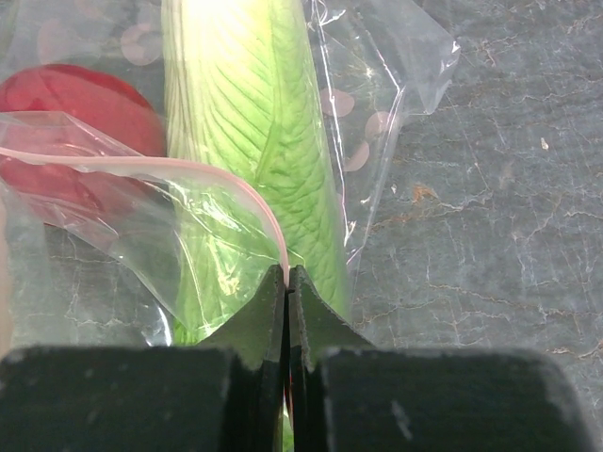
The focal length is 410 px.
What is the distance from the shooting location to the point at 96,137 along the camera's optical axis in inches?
7.49

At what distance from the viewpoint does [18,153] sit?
17.5 centimetres

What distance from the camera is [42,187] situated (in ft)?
0.629

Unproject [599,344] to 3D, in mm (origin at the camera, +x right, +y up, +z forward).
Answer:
(219, -87, 301)

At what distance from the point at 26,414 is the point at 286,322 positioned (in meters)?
0.072

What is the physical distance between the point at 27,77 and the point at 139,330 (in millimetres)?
138

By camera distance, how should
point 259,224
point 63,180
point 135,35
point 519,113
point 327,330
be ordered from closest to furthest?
point 327,330
point 259,224
point 63,180
point 135,35
point 519,113

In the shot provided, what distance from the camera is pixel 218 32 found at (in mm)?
176

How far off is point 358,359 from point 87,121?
20.1 centimetres

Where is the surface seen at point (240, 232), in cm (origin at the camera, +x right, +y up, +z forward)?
(-2.5, -0.2, 16.7)

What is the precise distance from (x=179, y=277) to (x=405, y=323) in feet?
0.465

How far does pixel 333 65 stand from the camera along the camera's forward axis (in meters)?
0.279

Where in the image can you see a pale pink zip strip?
(130, 163)

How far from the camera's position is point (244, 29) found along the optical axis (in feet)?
0.574

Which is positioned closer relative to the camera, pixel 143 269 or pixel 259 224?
pixel 259 224

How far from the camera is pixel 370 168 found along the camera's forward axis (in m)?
0.272

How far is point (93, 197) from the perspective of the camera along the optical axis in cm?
19.7

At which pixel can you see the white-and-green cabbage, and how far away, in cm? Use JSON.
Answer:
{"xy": [244, 113], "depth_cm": 17.3}

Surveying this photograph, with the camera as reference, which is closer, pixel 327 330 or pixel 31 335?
pixel 327 330
